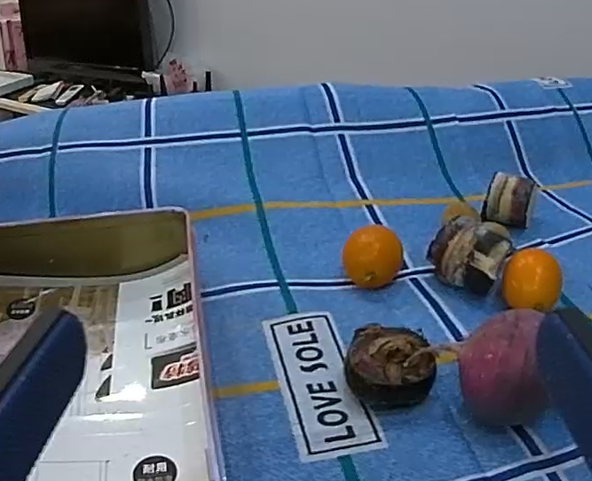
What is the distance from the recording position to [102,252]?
313 millimetres

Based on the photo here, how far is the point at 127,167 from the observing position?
39.3 cm

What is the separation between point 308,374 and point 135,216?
13.5 centimetres

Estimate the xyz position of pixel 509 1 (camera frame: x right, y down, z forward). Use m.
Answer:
(0.537, -0.582, 1.180)

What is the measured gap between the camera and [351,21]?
4.650 ft

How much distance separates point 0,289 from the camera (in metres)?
0.303

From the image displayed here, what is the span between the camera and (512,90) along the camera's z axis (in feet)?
1.518

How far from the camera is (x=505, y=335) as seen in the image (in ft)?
0.689

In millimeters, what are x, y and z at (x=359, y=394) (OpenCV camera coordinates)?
(28, 70, 238)

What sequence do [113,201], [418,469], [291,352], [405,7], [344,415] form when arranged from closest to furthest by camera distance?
[418,469] → [344,415] → [291,352] → [113,201] → [405,7]

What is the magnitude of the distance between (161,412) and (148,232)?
0.115 m

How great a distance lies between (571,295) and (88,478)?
0.272m

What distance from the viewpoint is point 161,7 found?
171.5cm

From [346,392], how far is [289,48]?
1.455m

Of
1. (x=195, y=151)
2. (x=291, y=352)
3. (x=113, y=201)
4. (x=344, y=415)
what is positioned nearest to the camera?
(x=344, y=415)

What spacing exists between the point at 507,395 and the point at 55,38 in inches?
84.43

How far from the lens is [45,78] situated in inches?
78.29

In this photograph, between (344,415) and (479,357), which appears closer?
(479,357)

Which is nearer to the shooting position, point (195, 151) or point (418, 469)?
point (418, 469)

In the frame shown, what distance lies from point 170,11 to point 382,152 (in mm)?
1545

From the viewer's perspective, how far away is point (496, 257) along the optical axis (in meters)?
0.288

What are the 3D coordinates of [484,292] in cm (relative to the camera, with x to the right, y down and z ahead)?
(10.6, 3.1, 29.4)

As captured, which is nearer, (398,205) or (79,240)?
(79,240)
